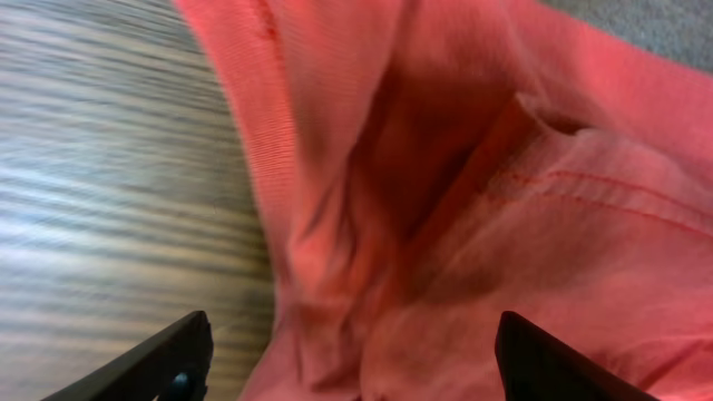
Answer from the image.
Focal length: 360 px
Depth to pixel x=319, y=146, please.
Answer: Maybe 3.9 inches.
Depth to pixel x=412, y=309, please.
Answer: Maybe 4.6 inches.
Depth to pixel x=553, y=90, please.
Answer: Maybe 4.1 inches.
Depth to pixel x=397, y=176, please.
Answer: Maybe 4.2 inches.
Depth to pixel x=509, y=232, please.
Answer: Maybe 4.4 inches.
